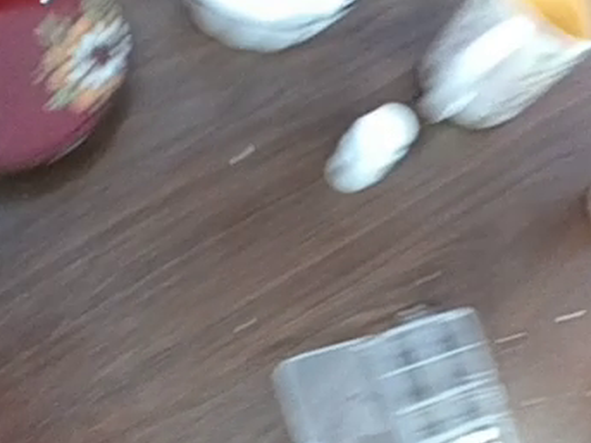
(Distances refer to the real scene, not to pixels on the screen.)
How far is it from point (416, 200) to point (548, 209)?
118 millimetres

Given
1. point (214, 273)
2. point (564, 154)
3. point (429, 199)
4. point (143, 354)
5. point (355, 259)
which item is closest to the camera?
point (143, 354)

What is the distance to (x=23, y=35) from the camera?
0.37 m

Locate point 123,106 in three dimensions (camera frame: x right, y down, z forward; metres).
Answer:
(-0.117, -0.076, 0.376)

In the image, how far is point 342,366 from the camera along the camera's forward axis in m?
0.35

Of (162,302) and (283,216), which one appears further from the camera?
(283,216)

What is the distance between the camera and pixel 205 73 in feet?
1.31

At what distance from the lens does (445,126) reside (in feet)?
1.42

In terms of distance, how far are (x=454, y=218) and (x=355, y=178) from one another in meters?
0.08

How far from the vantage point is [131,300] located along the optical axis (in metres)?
0.34

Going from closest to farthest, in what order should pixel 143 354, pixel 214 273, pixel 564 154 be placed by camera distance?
1. pixel 143 354
2. pixel 214 273
3. pixel 564 154

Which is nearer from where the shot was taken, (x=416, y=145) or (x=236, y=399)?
(x=236, y=399)

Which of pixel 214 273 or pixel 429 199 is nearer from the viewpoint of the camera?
pixel 214 273

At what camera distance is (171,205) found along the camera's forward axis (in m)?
0.36

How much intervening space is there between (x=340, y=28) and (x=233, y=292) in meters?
0.22

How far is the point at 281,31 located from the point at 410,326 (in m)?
0.23

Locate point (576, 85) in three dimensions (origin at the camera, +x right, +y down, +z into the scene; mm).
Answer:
(259, -130, 487)

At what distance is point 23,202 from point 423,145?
0.922ft

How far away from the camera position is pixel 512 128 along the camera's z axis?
0.45m

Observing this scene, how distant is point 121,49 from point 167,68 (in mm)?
37

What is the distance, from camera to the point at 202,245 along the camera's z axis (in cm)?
35.8

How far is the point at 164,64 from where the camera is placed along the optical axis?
1.288ft

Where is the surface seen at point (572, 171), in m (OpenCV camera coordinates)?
(0.233, -0.044, 0.450)
